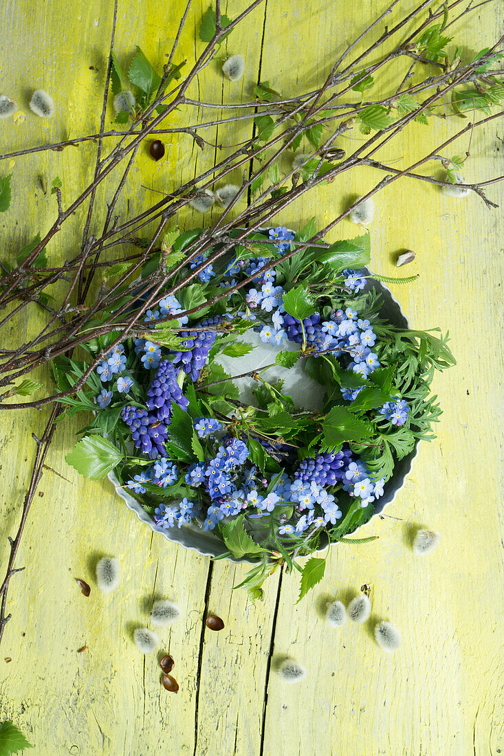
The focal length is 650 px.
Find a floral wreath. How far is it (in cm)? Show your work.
Pixel: (266, 438)
Endpoints: (69, 462), (445, 341)
Apparent span = √((445 − 69)² + (462 − 341)²) = 395 px
Real span ≈ 28.7 cm
Depth = focal length × real span ÷ apparent span = 650 × 28.7 ÷ 395 = 47.2 cm
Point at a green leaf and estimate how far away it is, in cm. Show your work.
Pixel: (94, 456)
Endpoints: (65, 458), (122, 456)
Apparent span = √((122 − 65)² + (458 − 456)²) = 57 px
Real span ≈ 4.0 cm
Depth = focal length × real span ÷ apparent span = 650 × 4.0 ÷ 57 = 45.6 cm
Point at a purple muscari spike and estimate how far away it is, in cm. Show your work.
Pixel: (165, 392)
Endpoints: (163, 420), (167, 360)
Apparent span = √((167 − 163)² + (420 − 360)²) = 60 px
Real span ≈ 4.3 cm
Depth = focal length × real span ÷ apparent span = 650 × 4.3 ÷ 60 = 46.6 cm
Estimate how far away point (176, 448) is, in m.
0.464
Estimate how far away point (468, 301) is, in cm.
56.0
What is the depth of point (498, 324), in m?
0.562
